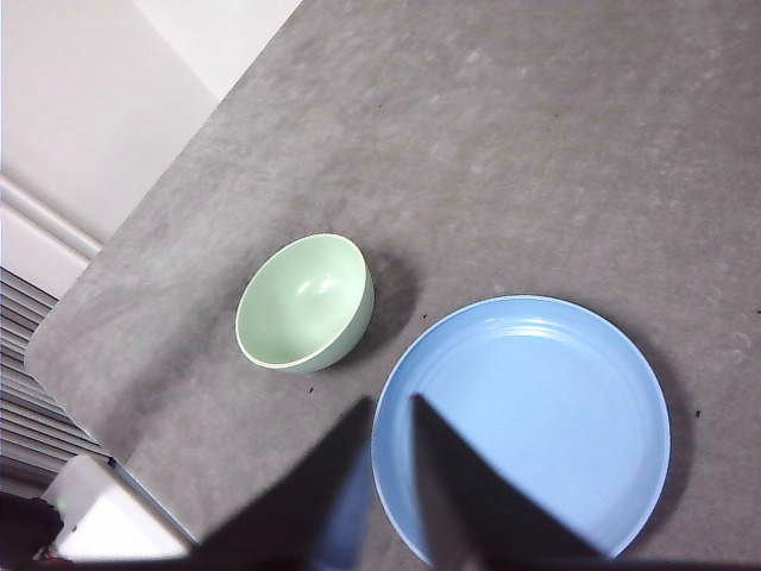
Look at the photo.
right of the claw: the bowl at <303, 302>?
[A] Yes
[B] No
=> B
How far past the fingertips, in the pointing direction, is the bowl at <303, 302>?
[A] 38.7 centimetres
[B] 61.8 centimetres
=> A
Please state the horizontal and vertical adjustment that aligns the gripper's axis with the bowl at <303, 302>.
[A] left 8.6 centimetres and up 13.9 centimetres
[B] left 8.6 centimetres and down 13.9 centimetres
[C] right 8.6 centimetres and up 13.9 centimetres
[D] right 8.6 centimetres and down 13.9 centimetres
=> B
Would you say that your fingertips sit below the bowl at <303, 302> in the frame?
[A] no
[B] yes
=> B
